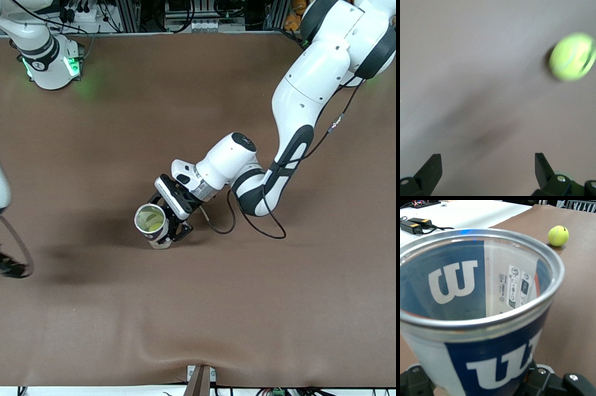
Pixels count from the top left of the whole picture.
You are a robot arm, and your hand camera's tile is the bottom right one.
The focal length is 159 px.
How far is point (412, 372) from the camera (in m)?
0.107
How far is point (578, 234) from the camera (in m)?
0.645
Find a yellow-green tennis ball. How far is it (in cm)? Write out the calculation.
Position in the image: (558, 235)
Edges: (547, 236), (568, 236)
Size in pixels = 568 - 547 = 21 px
Real size ~ 6.7 cm
Distance = focal length * real size / size in pixels = 159 * 6.7 / 21 = 50.7 cm
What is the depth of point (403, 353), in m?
0.258
